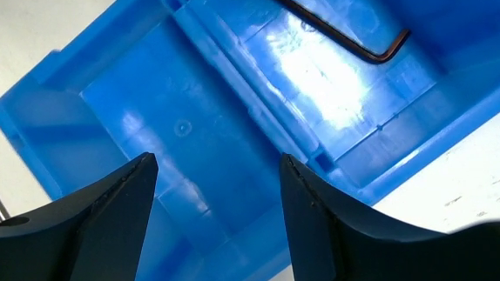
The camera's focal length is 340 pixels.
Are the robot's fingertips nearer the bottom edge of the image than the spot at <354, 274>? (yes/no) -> No.
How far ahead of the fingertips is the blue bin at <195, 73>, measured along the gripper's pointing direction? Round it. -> That'd be 16 cm.
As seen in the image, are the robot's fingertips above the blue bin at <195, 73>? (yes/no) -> No.
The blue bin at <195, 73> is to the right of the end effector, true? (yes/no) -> No
